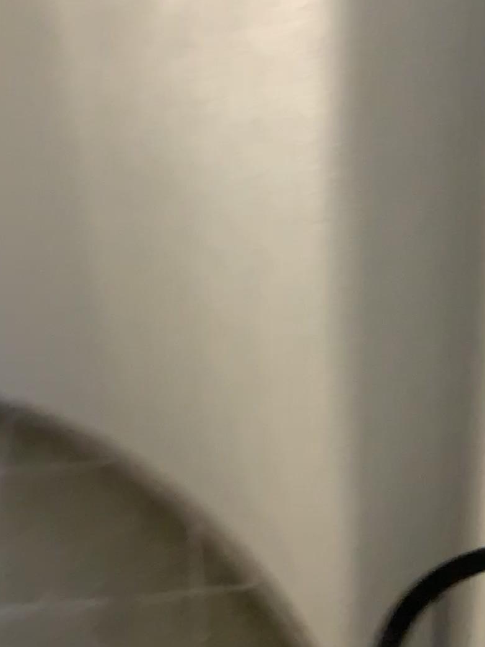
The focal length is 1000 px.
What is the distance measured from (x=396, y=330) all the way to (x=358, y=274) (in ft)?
0.49

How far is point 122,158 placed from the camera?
292 centimetres

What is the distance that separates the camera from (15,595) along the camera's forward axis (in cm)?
316

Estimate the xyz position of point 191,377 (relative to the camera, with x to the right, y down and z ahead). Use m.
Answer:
(-0.15, 0.16, 3.06)

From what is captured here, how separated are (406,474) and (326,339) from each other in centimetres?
37

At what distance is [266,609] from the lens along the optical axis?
3035 millimetres

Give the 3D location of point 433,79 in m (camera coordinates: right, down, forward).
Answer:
(0.36, -0.46, 1.88)

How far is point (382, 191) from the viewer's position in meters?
2.02

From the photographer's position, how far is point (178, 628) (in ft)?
9.86

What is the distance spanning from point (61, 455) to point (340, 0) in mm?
2369

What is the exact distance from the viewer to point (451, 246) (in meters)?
2.04

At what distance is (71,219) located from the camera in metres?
3.26

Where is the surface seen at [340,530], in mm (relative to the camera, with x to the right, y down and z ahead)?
(241, 507, 2490)

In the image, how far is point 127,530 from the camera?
11.2 ft

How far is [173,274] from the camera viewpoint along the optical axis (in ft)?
9.63
